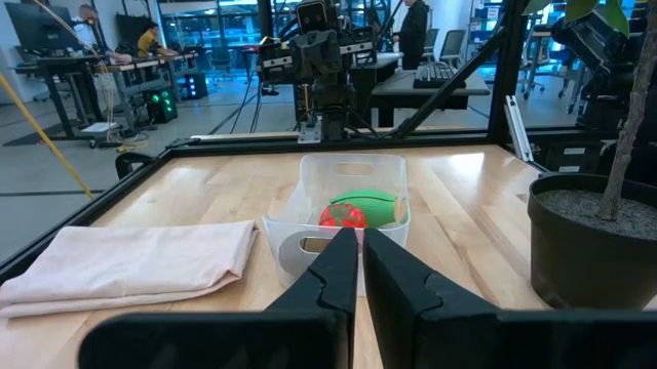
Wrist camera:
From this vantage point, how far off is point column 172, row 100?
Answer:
414.6 cm
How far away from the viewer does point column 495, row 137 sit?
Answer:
71.5 cm
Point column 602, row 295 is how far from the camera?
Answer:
25.8 cm
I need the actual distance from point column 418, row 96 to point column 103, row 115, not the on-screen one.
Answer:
386.7 cm
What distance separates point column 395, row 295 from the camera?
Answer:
7.1 cm
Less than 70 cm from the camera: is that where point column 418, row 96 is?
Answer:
no
